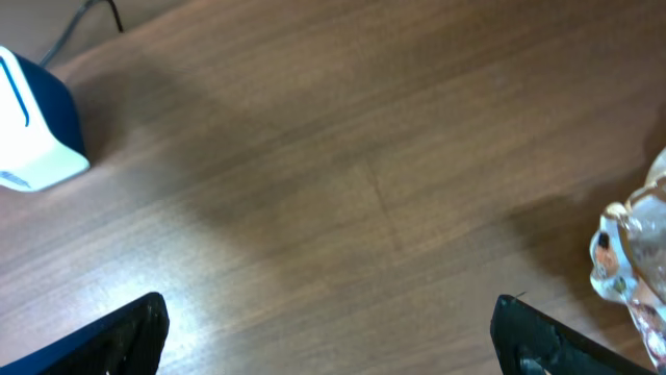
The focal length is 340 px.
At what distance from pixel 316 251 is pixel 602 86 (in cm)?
30.3

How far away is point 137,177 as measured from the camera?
1.195 ft

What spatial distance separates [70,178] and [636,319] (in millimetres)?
542

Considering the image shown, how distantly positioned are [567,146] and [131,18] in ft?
1.645

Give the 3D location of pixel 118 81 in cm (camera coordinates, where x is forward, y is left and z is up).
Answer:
(40.2, 25.4, 12.6)

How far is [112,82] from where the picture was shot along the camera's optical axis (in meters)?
0.403

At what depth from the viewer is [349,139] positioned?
33.5 cm

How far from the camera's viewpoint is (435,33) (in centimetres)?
34.8

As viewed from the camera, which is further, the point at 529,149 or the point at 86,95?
the point at 86,95

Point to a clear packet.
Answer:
(635,250)

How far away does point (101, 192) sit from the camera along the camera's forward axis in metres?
0.368

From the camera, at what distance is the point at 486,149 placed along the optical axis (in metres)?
0.310

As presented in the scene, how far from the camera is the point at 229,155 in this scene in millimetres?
352

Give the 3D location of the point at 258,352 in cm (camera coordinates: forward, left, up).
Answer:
(29.9, 6.3, -14.7)

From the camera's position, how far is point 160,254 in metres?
0.338

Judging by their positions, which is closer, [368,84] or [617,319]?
[617,319]

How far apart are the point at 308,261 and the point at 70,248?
0.262 m

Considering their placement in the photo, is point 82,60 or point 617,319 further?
point 82,60

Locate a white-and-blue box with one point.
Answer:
(30,124)
